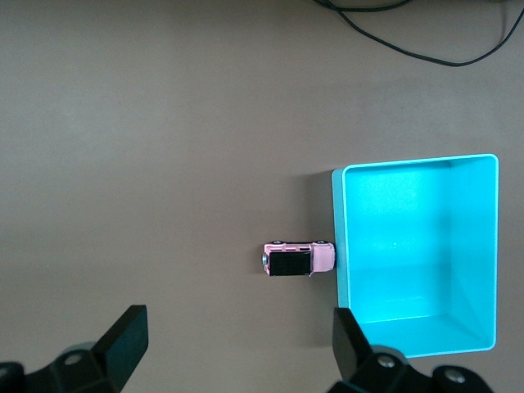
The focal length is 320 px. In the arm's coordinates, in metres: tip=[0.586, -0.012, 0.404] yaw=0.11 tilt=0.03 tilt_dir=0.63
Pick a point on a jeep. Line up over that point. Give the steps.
Jeep: pixel (298, 258)
Going straight down, the gripper lands at: (248, 208)
Offset right in the picture ≈ 0.083 m
Offset up in the picture ≈ -0.080 m
Picture right, in the arm's axes = (cos(yaw), sin(yaw)) = (cos(0.11), sin(0.11)) = (0.994, 0.110)
Picture up, in the arm's axes = (-sin(yaw), cos(yaw)) = (-0.110, 0.994)
Move = offset right × picture right + offset up × picture up = 0.083 × (0.994, 0.110) + (-0.080) × (-0.110, 0.994) = (0.091, -0.070) m
Target = tip + move = (0.586, -0.012) + (0.091, -0.070) = (0.677, -0.082) m
Distance to move = √(0.091² + (-0.070)²) = 0.115 m
Lined up to begin with (within 0.02 m)? 0.115 ≥ 0.02, so no
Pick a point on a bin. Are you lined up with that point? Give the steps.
Bin: pixel (340, 246)
Going straight down, the gripper lands at: (248, 208)
Offset right in the picture ≈ 0.153 m
Offset up in the picture ≈ -0.059 m
Picture right, in the arm's axes = (cos(yaw), sin(yaw)) = (cos(0.11), sin(0.11)) = (0.994, 0.110)
Picture up, in the arm's axes = (-sin(yaw), cos(yaw)) = (-0.110, 0.994)
Move = offset right × picture right + offset up × picture up = 0.153 × (0.994, 0.110) + (-0.059) × (-0.110, 0.994) = (0.159, -0.042) m
Target = tip + move = (0.586, -0.012) + (0.159, -0.042) = (0.745, -0.054) m
Distance to move = √(0.159² + (-0.042)²) = 0.164 m
Lined up (within 0.02 m)? 0.164 ≥ 0.02, so no
